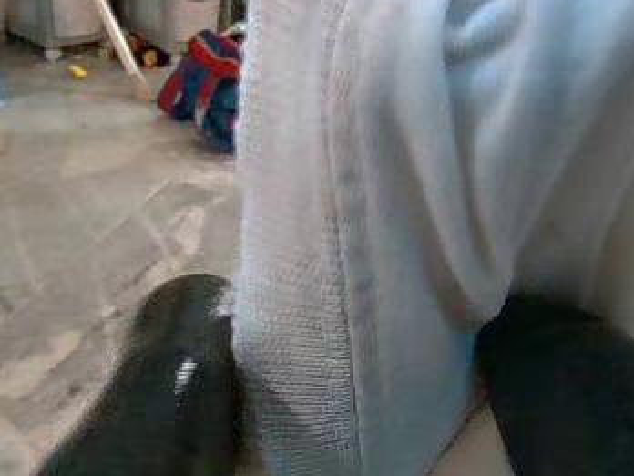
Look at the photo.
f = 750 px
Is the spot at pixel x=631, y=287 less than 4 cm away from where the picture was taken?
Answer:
No.
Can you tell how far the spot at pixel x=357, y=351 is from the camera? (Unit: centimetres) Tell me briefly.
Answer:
From the lens, the spot at pixel x=357, y=351 is about 7 cm away.
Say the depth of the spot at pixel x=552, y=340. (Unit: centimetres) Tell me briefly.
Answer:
From the viewpoint of this photo, the spot at pixel x=552, y=340 is 8 cm away.
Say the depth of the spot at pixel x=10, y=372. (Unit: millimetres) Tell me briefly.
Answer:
The camera sees the spot at pixel x=10, y=372 at a depth of 1134 mm.
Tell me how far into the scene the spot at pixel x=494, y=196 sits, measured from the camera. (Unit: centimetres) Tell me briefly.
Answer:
In this image, the depth of the spot at pixel x=494, y=196 is roughly 7 cm.
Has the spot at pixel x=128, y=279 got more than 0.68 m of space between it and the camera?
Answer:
Yes.
